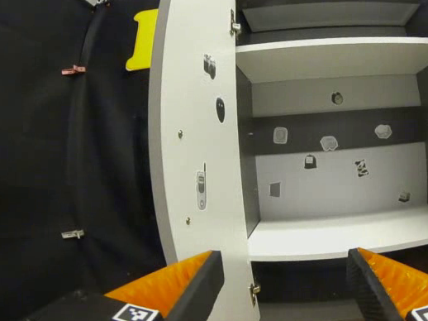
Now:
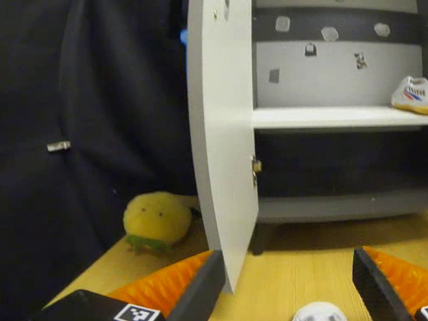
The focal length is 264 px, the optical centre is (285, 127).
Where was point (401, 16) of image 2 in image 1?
[404, 111]
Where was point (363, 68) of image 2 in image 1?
[365, 175]
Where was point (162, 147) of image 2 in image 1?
hidden
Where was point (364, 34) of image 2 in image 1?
[365, 138]
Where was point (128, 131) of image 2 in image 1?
[138, 226]
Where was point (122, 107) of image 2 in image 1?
[131, 204]
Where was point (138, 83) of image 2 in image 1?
[144, 182]
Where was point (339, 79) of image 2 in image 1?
[340, 190]
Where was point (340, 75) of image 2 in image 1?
[341, 185]
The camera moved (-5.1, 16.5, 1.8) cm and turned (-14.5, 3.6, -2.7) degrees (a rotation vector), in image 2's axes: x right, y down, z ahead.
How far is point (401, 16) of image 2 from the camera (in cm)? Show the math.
Match in image 1: (404, 111)
Lens distortion: too large to triangulate
Estimated depth ~ 69.8 cm
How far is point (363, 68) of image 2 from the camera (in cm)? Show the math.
Match in image 1: (365, 175)
Lens distortion: too large to triangulate
Estimated depth ~ 73.0 cm
